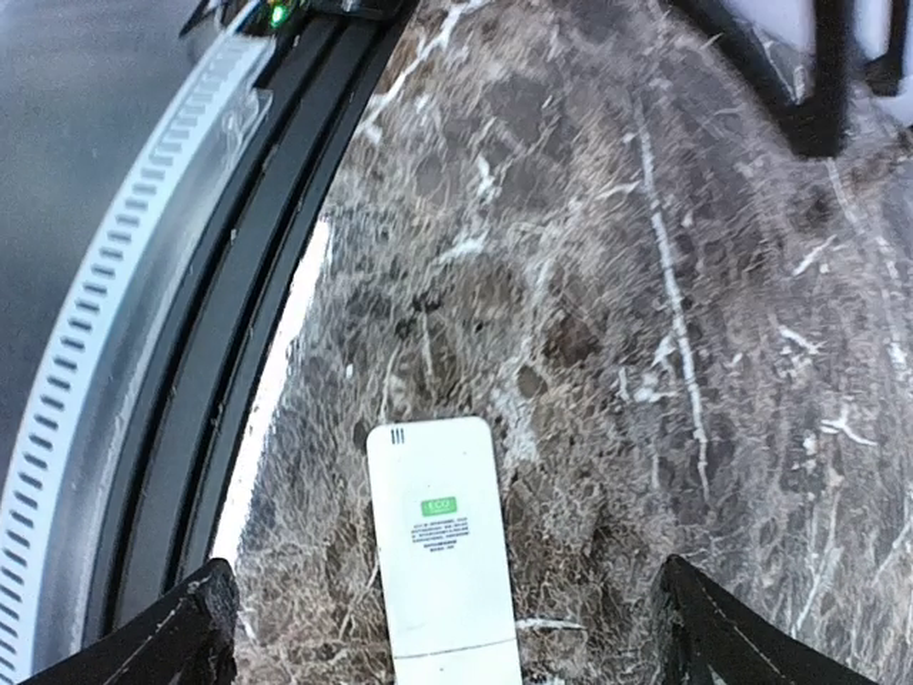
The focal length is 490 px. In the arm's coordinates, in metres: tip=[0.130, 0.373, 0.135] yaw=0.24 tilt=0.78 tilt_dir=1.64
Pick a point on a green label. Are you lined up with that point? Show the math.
Green label: pixel (432, 507)
Spot straight below the gripper: (405, 547)
Gap right in the image ~ 0.012 m
Gap up in the image ~ 0.018 m
Image right, in the arm's axes = (cos(yaw), sin(yaw)) = (cos(0.24), sin(0.24)) = (0.971, 0.238)
Image up, in the arm's axes = (-sin(yaw), cos(yaw)) = (-0.238, 0.971)
Move = gap right * image right + gap up * image up = 0.012 * (0.971, 0.238) + 0.018 * (-0.238, 0.971) = (0.007, 0.020) m
Goal = tip + move = (0.130, 0.373) + (0.007, 0.020) = (0.137, 0.393) m
Distance to move = sqrt(0.007**2 + 0.020**2) = 0.021 m
Lined up (within 0.02 m)? 0.021 >= 0.02, so no
